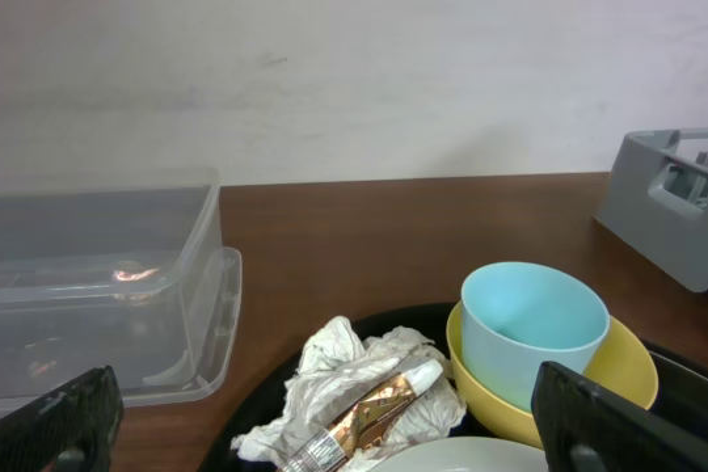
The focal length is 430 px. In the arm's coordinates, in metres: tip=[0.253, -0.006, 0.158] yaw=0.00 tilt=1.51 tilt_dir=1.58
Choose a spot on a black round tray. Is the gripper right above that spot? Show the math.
Black round tray: pixel (700, 401)
Spot straight below the gripper: below the picture
Offset right in the picture ≈ 0.247 m
Offset up in the picture ≈ 0.129 m
Picture right, in the arm's axes = (cos(yaw), sin(yaw)) = (cos(0.00), sin(0.00)) = (1.000, 0.000)
Picture up, in the arm's axes = (-sin(yaw), cos(yaw)) = (0.000, 1.000)
Move = offset right × picture right + offset up × picture up = 0.247 × (1.000, 0.000) + 0.129 × (0.000, 1.000) = (0.247, 0.129) m
Goal = tip + move = (0.253, -0.006) + (0.247, 0.129) = (0.500, 0.123) m
Length of the move = √(0.247² + 0.129²) = 0.279 m
Lined up (within 0.02 m)? 0.279 ≥ 0.02, so no
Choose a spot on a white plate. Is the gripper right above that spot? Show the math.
White plate: pixel (476, 452)
Spot straight below the gripper: below the picture
Offset right in the picture ≈ 0.082 m
Offset up in the picture ≈ 0.085 m
Picture right, in the arm's axes = (cos(yaw), sin(yaw)) = (cos(0.00), sin(0.00)) = (1.000, 0.000)
Picture up, in the arm's axes = (-sin(yaw), cos(yaw)) = (0.000, 1.000)
Move = offset right × picture right + offset up × picture up = 0.082 × (1.000, 0.000) + 0.085 × (0.000, 1.000) = (0.082, 0.085) m
Goal = tip + move = (0.253, -0.006) + (0.082, 0.085) = (0.335, 0.079) m
Length of the move = √(0.082² + 0.085²) = 0.118 m
Lined up (within 0.02 m)? 0.118 ≥ 0.02, so no
